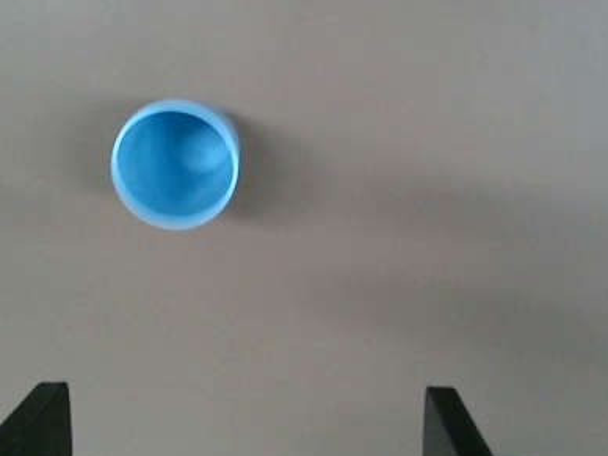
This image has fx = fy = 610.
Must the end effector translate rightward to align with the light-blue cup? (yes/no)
no

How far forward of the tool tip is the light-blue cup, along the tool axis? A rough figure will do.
I'd say 322 millimetres.

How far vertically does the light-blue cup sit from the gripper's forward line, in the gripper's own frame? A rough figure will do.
Should be 38 millimetres up.

